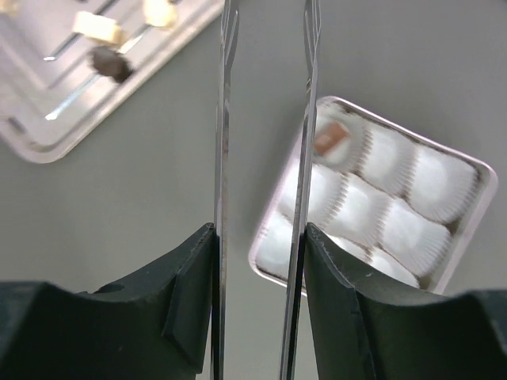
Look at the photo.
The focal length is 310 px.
from the fingertips, is the metal tray at pixel <55, 99> under 9 inches away
Nope.
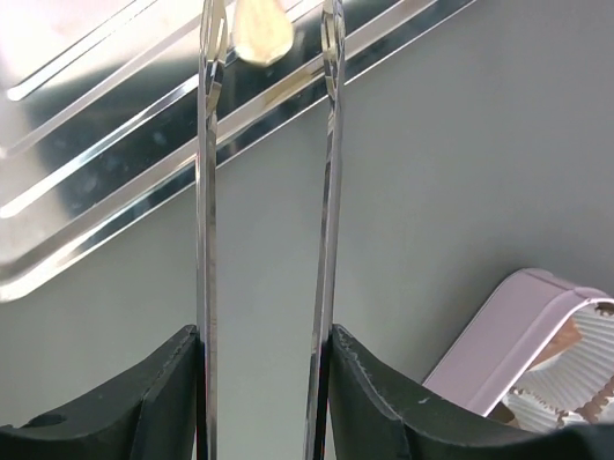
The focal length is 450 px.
from the fingertips, is the silver tray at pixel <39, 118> under 5 inches away
Nope.
